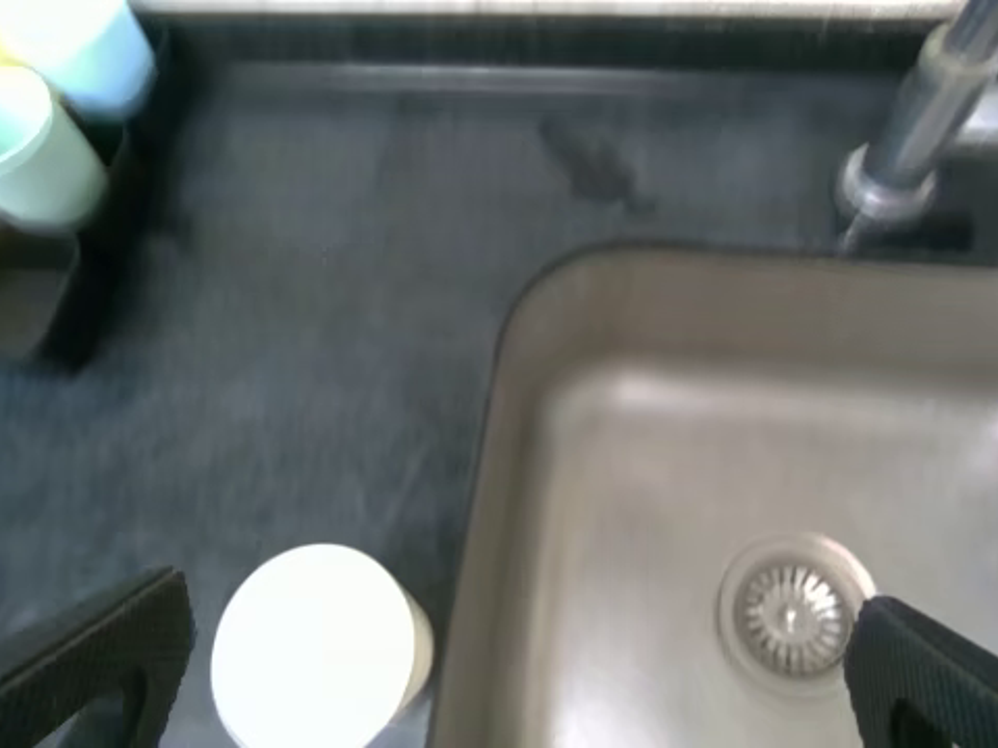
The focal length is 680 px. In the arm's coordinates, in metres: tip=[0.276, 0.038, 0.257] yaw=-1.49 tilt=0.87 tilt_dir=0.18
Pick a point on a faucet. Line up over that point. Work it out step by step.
Faucet: pixel (917, 134)
Going straight down, the gripper lands at: (583, 638)
Gap right in the image ~ 0.179 m
Gap up in the image ~ 0.249 m
Image right, in the arm's axes = (cos(yaw), sin(yaw)) = (cos(-1.49), sin(-1.49)) = (0.081, -0.997)
Image up, in the arm's axes = (-sin(yaw), cos(yaw)) = (0.997, 0.081)
Move = gap right * image right + gap up * image up = 0.179 * (0.081, -0.997) + 0.249 * (0.997, 0.081) = (0.263, -0.158) m
Goal = tip + move = (0.276, 0.038) + (0.263, -0.158) = (0.539, -0.120) m
Distance to move = sqrt(0.263**2 + (-0.158)**2) = 0.307 m
Already lined up (within 0.02 m)? 0.307 >= 0.02, so no
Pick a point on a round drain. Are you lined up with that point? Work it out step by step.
Round drain: pixel (797, 609)
Going straight down, the gripper lands at: (583, 638)
Gap right in the image ~ 0.147 m
Gap up in the image ~ 0.022 m
Image right, in the arm's axes = (cos(yaw), sin(yaw)) = (cos(-1.49), sin(-1.49)) = (0.081, -0.997)
Image up, in the arm's axes = (-sin(yaw), cos(yaw)) = (0.997, 0.081)
Move = gap right * image right + gap up * image up = 0.147 * (0.081, -0.997) + 0.022 * (0.997, 0.081) = (0.034, -0.145) m
Goal = tip + move = (0.276, 0.038) + (0.034, -0.145) = (0.310, -0.107) m
Distance to move = sqrt(0.034**2 + (-0.145)**2) = 0.149 m
Lined up (within 0.02 m)? 0.149 >= 0.02, so no
